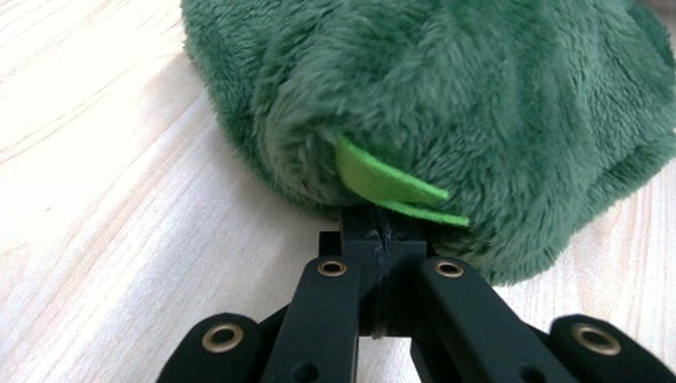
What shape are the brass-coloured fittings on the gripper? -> Round, like small rings
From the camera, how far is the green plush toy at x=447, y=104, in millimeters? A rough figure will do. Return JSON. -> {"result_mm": 80}
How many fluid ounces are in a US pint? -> 16 fluid ounces
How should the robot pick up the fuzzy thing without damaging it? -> Grip a thick fold of the plush body gently and avoid tugging on the thin felt pieces.
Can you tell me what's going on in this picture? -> A black gripper is up against a fuzzy dark green plush item with bright green felt pieces, on a pale wood-grain surface.
